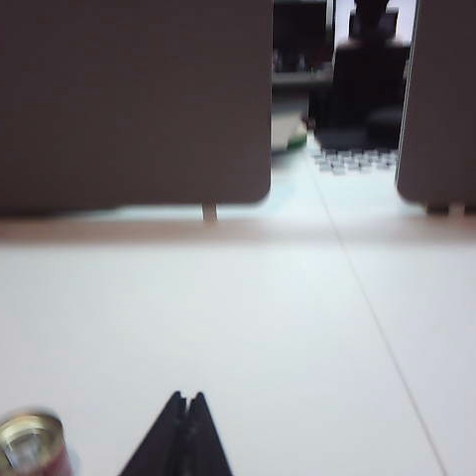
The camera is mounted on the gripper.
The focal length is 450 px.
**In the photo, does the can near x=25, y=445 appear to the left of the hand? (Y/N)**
Y

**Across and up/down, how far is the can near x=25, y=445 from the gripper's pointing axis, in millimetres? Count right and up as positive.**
-128, -187

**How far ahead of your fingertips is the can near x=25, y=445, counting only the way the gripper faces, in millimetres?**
114

